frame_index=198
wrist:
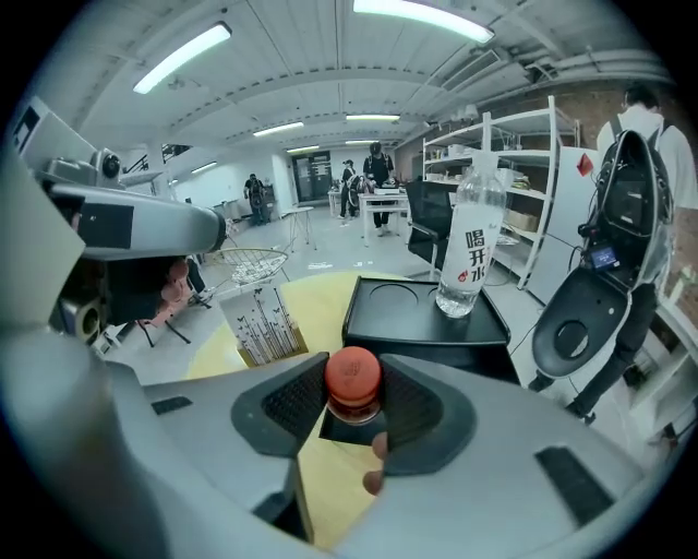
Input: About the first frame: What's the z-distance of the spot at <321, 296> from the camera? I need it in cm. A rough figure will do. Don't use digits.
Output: forty-two centimetres
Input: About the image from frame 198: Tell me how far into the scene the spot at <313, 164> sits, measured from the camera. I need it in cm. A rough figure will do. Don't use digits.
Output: four hundred ninety-two centimetres
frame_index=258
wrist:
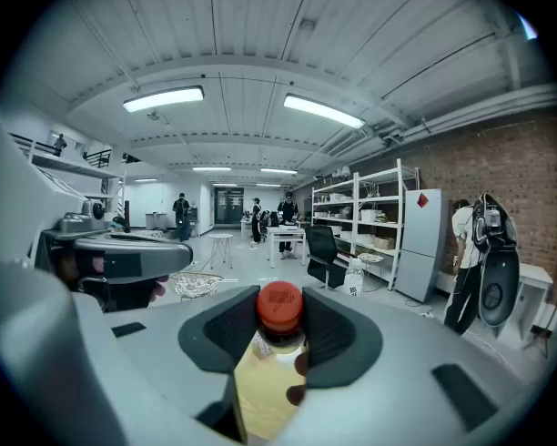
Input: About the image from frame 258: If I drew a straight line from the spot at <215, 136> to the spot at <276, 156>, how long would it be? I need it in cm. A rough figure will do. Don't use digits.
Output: one hundred eighty-nine centimetres
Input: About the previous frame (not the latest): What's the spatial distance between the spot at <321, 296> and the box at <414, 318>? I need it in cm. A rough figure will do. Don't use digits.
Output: twenty-five centimetres
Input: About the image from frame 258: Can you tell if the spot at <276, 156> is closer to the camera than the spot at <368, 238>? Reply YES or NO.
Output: NO
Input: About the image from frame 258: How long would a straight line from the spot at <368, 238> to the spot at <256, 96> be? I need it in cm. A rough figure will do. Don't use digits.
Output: three hundred five centimetres
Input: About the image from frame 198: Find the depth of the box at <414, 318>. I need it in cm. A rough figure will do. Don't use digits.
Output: twenty-four centimetres
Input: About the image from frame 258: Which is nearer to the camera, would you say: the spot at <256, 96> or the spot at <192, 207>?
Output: the spot at <256, 96>
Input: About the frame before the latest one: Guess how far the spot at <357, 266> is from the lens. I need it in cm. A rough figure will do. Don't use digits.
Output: two hundred thirteen centimetres
